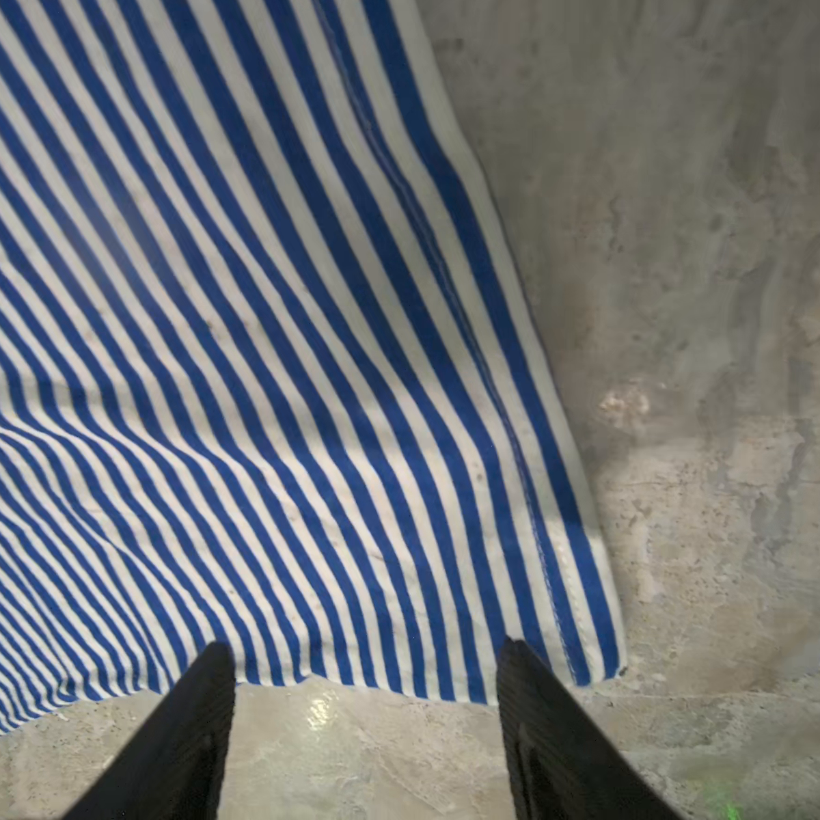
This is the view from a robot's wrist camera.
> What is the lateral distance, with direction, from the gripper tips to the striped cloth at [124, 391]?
Left: 6.6cm.
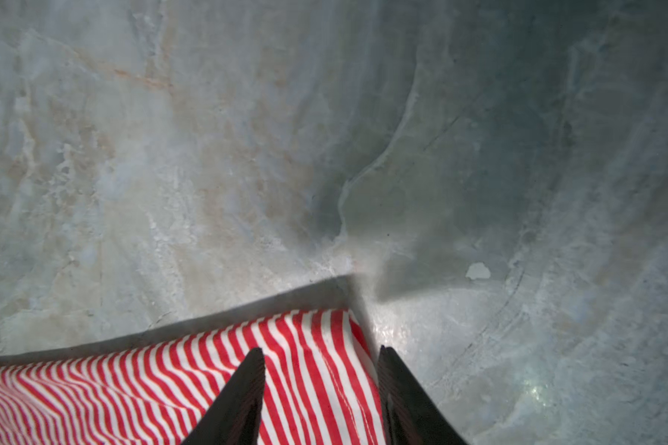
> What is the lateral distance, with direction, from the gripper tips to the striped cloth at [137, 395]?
Left: 11.0cm.
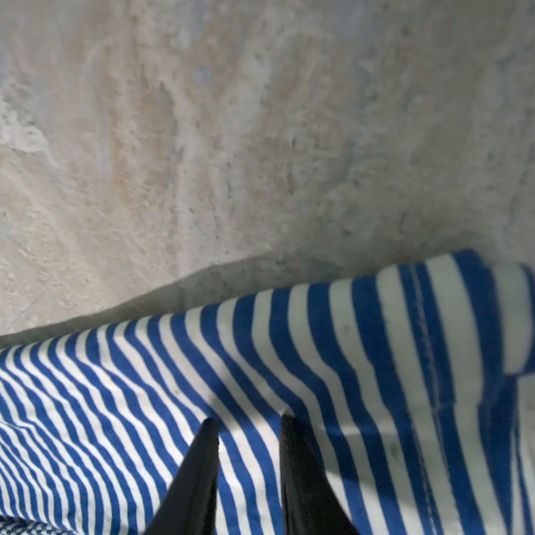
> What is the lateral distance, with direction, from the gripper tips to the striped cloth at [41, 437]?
Left: 8.7cm.
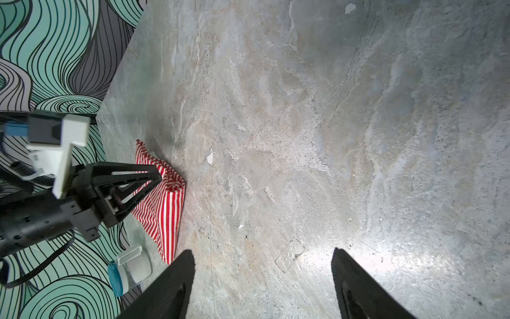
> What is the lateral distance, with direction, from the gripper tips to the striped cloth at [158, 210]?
Left: 20.4cm.
